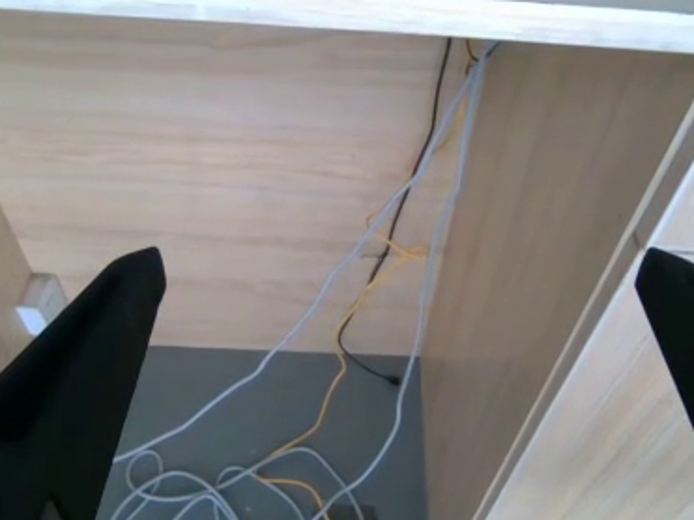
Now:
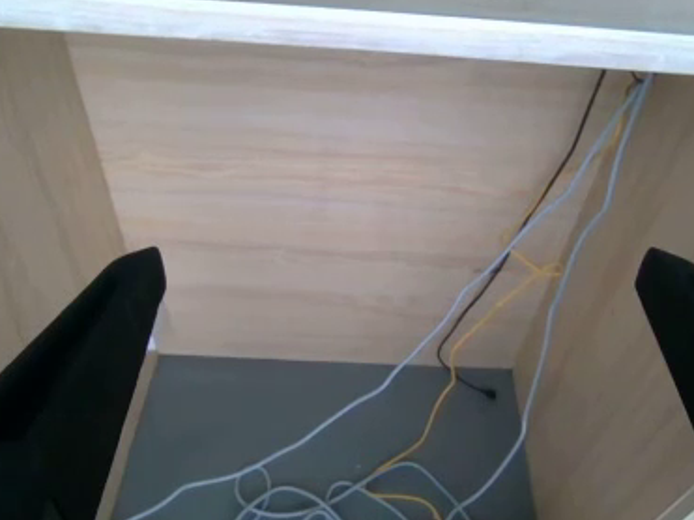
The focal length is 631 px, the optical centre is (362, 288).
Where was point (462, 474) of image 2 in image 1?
[356, 460]
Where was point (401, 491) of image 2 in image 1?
[290, 475]
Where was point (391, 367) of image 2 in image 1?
[297, 354]
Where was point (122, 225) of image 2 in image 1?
[6, 211]
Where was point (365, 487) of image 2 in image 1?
[256, 472]
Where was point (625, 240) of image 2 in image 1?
[479, 223]
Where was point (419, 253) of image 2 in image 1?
[303, 238]
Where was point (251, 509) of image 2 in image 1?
[139, 493]
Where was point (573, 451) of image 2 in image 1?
[445, 435]
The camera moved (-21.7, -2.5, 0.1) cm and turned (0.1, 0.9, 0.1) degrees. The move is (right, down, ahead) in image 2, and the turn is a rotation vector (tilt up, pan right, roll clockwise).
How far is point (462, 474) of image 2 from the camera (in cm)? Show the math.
Same point in image 1: (356, 460)
Lens distortion: small
Corrected for the turn = (356, 460) rotated by (-0.1, -0.9, -0.1) degrees = (346, 461)
Shift in x = 346 - 462 = -116 px
Pixels from centre = 346 - 362 = -16 px
Depth = (focal length × move right - pixels from centre × move ahead) / shift = (631 × (-21.7) - (-16) × 0.1) / (-116) = (-13692.7 - (-1.6)) / (-116) = -13691.1 / (-116) = 118.0 cm
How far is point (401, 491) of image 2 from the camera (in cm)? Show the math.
Same point in image 1: (290, 475)
Lens distortion: small
Corrected for the turn = (290, 475) rotated by (-0.1, -0.9, -0.1) degrees = (280, 477)
Shift in x = 280 - 401 = -121 px
Pixels from centre = 280 - 362 = -82 px
Depth = (focal length × move right - pixels from centre × move ahead) / shift = (631 × (-21.7) - (-82) × 0.1) / (-121) = (-13692.7 - (-8.2)) / (-121) = -13684.5 / (-121) = 113.1 cm
